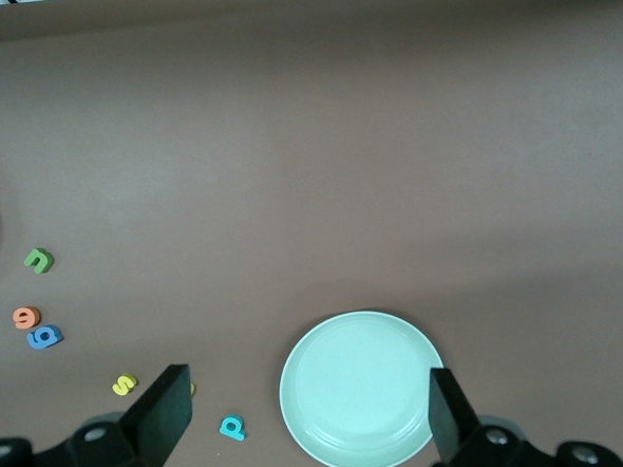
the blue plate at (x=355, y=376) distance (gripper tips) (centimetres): 36
